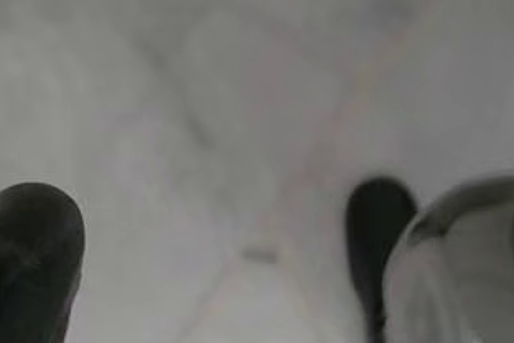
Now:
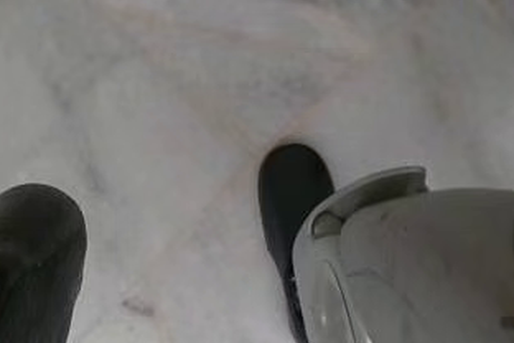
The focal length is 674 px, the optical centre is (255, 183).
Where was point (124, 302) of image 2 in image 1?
[245, 252]
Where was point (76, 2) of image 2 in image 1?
out of view
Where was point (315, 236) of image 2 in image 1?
moved
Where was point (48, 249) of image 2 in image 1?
on the gripper
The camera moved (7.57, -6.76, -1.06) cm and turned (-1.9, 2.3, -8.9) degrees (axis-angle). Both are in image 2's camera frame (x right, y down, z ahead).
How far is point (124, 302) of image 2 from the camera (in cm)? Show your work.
In image 1: (245, 252)
Lens distortion: small
Without the rotation = (245, 252) rotated by (1.9, -2.3, 8.9) degrees = (209, 225)
Disparity in x = 209 - 124 = 85 px
Pixels from centre = 209 - 255 = -46 px
Depth = (focal length × move right - pixels from centre × move ahead) / disparity = (674 × 7.57 - (-46) × (-1.06)) / 85 = (5102.18 - 48.76) / 85 = 5053.42 / 85 = 59.5 cm
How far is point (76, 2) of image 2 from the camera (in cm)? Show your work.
In image 1: out of view, so can't triangulate
Depth ≈ 57.0 cm
